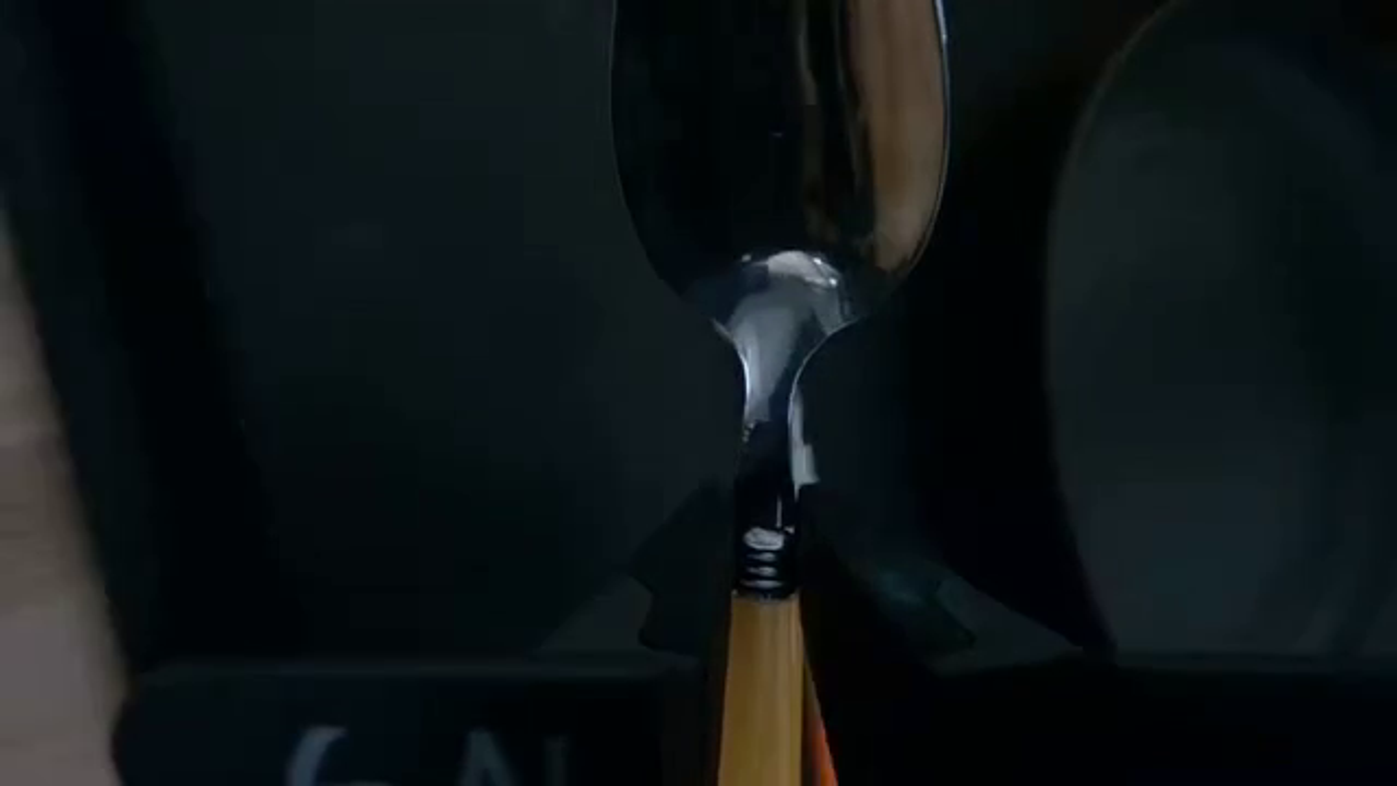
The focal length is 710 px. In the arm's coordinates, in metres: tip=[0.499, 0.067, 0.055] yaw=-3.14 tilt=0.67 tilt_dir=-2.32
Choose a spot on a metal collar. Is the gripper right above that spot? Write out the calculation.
Metal collar: pixel (762, 562)
Going straight down, the gripper lands at: (636, 513)
Error right in the image ~ -0.007 m (as if seen from straight overhead; perspective puts the point's pixel right of the landing spot)
Error up in the image ~ -0.005 m
Image right, in the arm's axes = (cos(yaw), sin(yaw)) = (cos(-3.14), sin(-3.14)) = (-1.000, -0.002)
Image up, in the arm's axes = (-sin(yaw), cos(yaw)) = (0.002, -1.000)
Move = error right * image right + error up * image up = -0.007 * (-1.000, -0.002) + (-0.005) * (0.002, -1.000) = (0.007, 0.005) m
Goal = tip + move = (0.499, 0.067) + (0.007, 0.005) = (0.506, 0.072) m
Distance to move = sqrt(0.007**2 + 0.005**2) = 0.009 m
Lined up (within 0.02 m)? 0.009 < 0.02, so yes
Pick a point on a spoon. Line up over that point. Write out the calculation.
Spoon: pixel (782, 132)
Going straight down, the gripper lands at: (636, 513)
Error right in the image ~ -0.008 m (as if seen from straight overhead; perspective puts the point's pixel right of the landing spot)
Error up in the image ~ 0.055 m
Image right, in the arm's axes = (cos(yaw), sin(yaw)) = (cos(-3.14), sin(-3.14)) = (-1.000, -0.002)
Image up, in the arm's axes = (-sin(yaw), cos(yaw)) = (0.002, -1.000)
Move = error right * image right + error up * image up = -0.008 * (-1.000, -0.002) + 0.055 * (0.002, -1.000) = (0.008, -0.055) m
Goal = tip + move = (0.499, 0.067) + (0.008, -0.055) = (0.507, 0.012) m
Distance to move = sqrt(0.008**2 + (-0.055)**2) = 0.056 m
Lined up before moving (within 0.02 m)? 0.056 >= 0.02, so no
